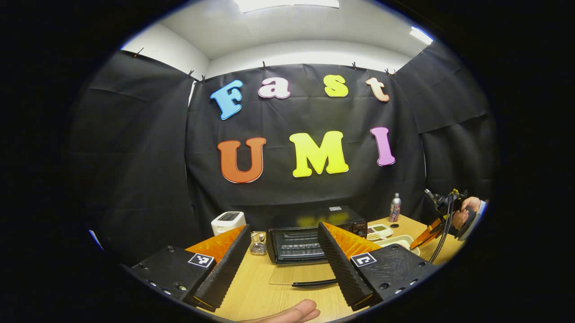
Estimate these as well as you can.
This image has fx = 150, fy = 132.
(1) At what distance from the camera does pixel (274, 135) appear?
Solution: Approx. 819 millimeters.
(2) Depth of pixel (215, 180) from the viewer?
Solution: Approx. 781 millimeters.
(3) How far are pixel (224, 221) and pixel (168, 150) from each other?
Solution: Approx. 556 millimeters.
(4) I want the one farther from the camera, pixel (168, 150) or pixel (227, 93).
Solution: Pixel (227, 93).
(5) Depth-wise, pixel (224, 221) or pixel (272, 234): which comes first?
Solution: Pixel (272, 234).
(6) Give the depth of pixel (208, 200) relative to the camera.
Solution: Approx. 787 millimeters.
